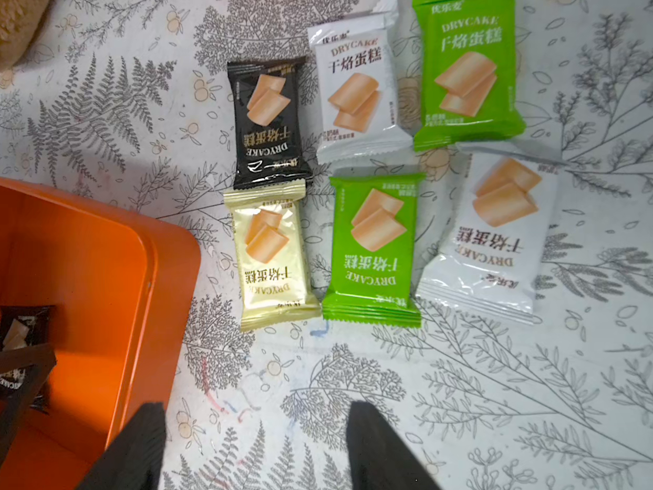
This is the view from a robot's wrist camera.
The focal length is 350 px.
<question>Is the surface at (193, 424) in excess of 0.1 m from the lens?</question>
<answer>yes</answer>
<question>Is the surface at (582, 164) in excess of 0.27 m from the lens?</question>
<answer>no</answer>
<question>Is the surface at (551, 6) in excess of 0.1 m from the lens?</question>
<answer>yes</answer>
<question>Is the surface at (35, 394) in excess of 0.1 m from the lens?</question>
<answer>yes</answer>
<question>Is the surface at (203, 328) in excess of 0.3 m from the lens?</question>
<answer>no</answer>
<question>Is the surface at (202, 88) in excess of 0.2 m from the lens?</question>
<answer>yes</answer>
